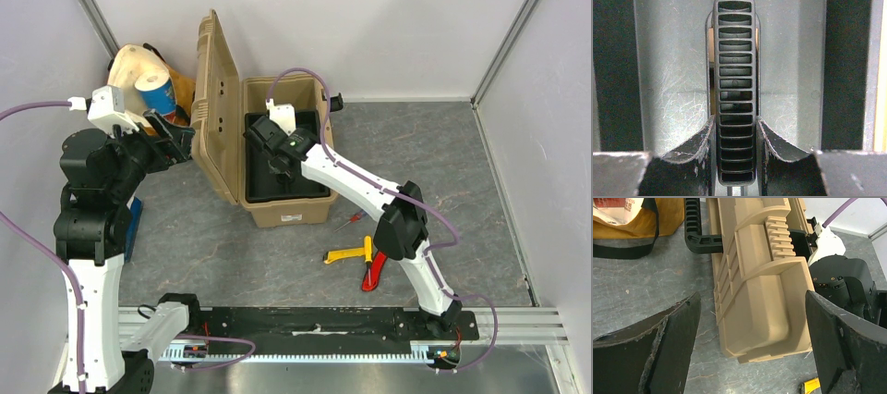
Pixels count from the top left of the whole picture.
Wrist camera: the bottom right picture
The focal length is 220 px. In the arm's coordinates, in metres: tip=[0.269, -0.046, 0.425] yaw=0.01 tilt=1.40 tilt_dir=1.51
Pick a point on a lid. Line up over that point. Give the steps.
Lid: pixel (757, 263)
Spot straight below the gripper: (685, 363)
Error right in the picture: about 0.013 m
Error up in the picture: about 0.043 m
Picture right, in the arm's axes = (cos(yaw), sin(yaw)) = (cos(0.01), sin(0.01)) = (1.000, 0.010)
Picture up, in the arm's axes = (-sin(yaw), cos(yaw)) = (-0.010, 1.000)
Move = error right * picture right + error up * picture up = 0.013 * (1.000, 0.010) + 0.043 * (-0.010, 1.000) = (0.013, 0.043) m
Goal = tip + move = (0.269, -0.046) + (0.013, 0.043) = (0.282, -0.003) m
Length of the move = sqrt(0.013^2 + 0.043^2) = 0.045 m
Lined up before the move (within 0.02 m)? 0.045 >= 0.02, so no
